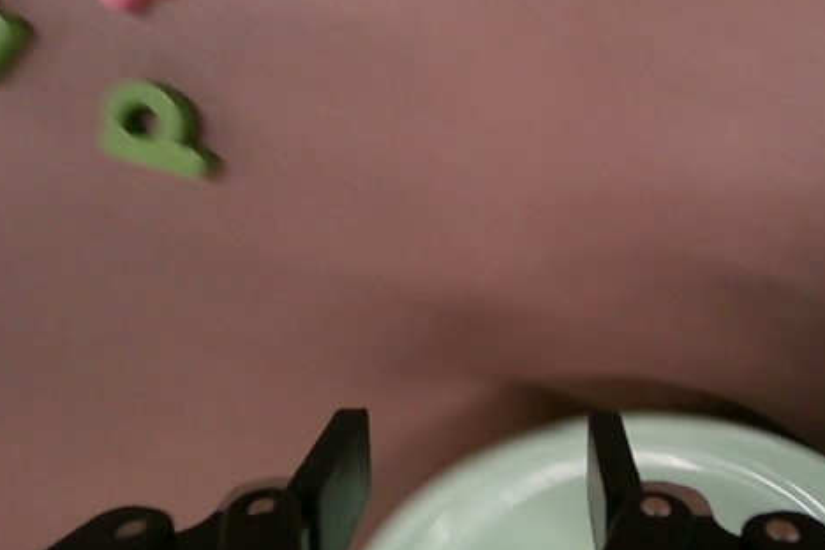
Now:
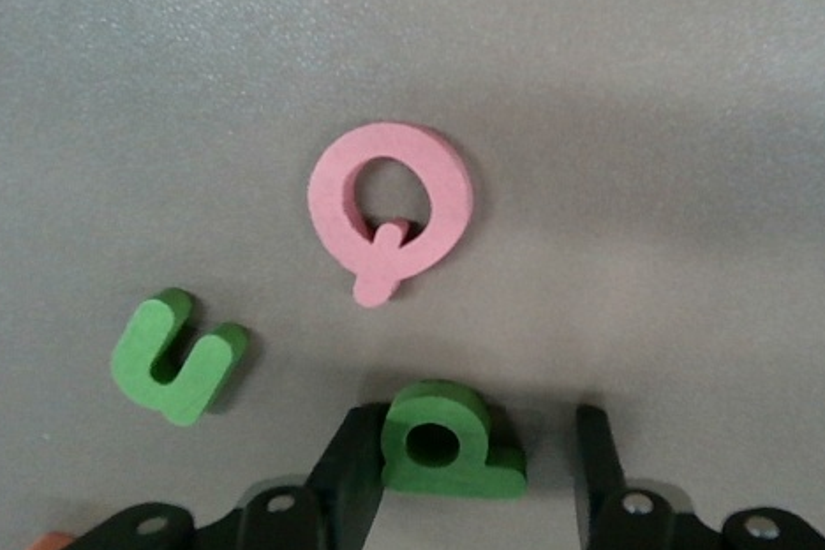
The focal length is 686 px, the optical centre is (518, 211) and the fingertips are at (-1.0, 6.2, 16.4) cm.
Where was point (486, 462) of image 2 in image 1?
[179, 144]
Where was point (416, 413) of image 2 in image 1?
[135, 96]
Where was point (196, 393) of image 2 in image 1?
out of view
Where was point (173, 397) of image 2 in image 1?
out of view
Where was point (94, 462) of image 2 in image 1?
out of view
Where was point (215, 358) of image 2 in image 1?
out of view
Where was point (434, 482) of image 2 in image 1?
[140, 152]
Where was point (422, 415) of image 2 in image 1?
[139, 98]
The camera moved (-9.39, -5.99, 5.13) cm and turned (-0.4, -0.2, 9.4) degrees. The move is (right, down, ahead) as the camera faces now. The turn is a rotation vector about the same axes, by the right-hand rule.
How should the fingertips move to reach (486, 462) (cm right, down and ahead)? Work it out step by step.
In image 1: (179, 144)
Lens distortion: small
Without the rotation = (179, 144) rotated by (0.4, 0.2, -9.4) degrees = (175, 195)
Disparity in x = 175 − 486 = -311 px
Pixels from centre = 175 − 518 = -343 px
Depth = (focal length × move right − pixels from centre × move ahead) ÷ disparity = (686 × (-9.39) − (-343) × 5.13) ÷ (-311) = (-6441.54 − (-1759.59)) ÷ (-311) = -4681.95 ÷ (-311) = 15.1 cm
Right of the camera = (x − centre x) × depth ÷ focal length = (486 − 518) × 15.1 ÷ 686 = -0.7 cm
Down from the camera = (y − centre y) × depth ÷ focal length = (462 − 211) × 15.1 ÷ 686 = 5.5 cm
From the fingertips = (right, down, depth) − fingertips = (-0.7, 5.5, 15.1) − (-1.0, 6.2, 16.4) = (0.3, -0.7, -1.3) cm
Between the fingers? yes
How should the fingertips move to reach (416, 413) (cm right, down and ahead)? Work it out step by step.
In image 1: (135, 96)
Lens distortion: small
Without the rotation = (135, 96) rotated by (0.4, 0.2, -9.4) degrees = (124, 155)
Disparity in x = 124 − 416 = -292 px
Pixels from centre = 124 − 518 = -394 px
Depth = (focal length × move right − pixels from centre × move ahead) ÷ disparity = (686 × (-9.39) − (-394) × 5.13) ÷ (-292) = (-6441.54 − (-2021.22)) ÷ (-292) = -4420.32 ÷ (-292) = 15.1 cm
Right of the camera = (x − centre x) × depth ÷ focal length = (416 − 518) × 15.1 ÷ 686 = -2.2 cm
Down from the camera = (y − centre y) × depth ÷ focal length = (413 − 211) × 15.1 ÷ 686 = 4.4 cm
From the fingertips = (right, down, depth) − fingertips = (-2.2, 4.4, 15.1) − (-1.0, 6.2, 16.4) = (-1.2, -1.8, -1.3) cm
Between the fingers? no
